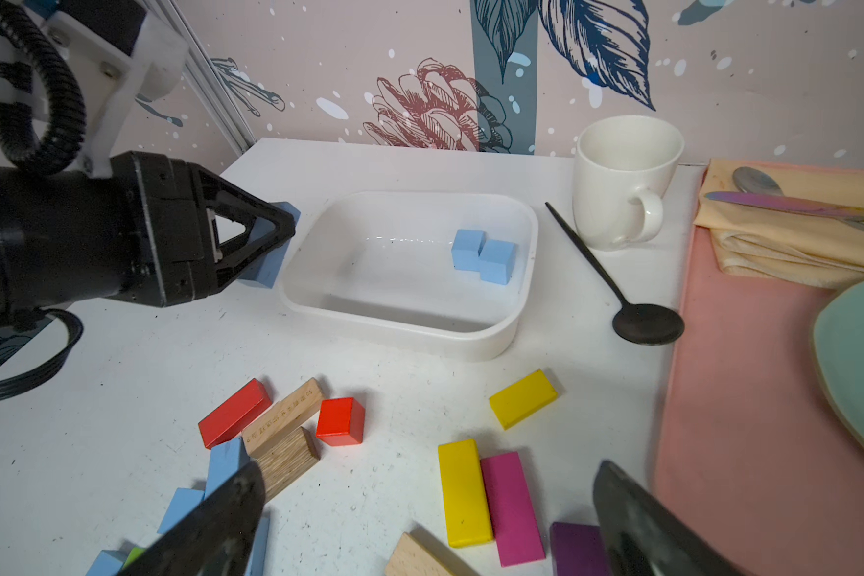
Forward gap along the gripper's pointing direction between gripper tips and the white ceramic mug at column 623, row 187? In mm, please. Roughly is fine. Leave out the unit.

220

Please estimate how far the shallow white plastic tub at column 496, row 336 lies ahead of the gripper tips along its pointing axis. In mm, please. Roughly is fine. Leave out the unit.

150

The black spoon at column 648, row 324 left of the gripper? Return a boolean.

false

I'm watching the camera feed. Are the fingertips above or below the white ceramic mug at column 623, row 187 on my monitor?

below

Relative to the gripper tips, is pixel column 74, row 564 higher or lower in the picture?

lower

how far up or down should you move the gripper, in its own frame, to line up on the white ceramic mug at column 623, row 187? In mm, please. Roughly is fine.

37 up

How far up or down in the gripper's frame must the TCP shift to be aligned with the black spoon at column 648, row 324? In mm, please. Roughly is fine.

58 down

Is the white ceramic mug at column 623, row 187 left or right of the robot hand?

right

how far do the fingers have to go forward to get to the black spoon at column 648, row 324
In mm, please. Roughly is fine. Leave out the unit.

173

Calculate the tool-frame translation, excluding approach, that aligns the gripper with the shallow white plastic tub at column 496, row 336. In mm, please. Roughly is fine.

50 right and 55 down

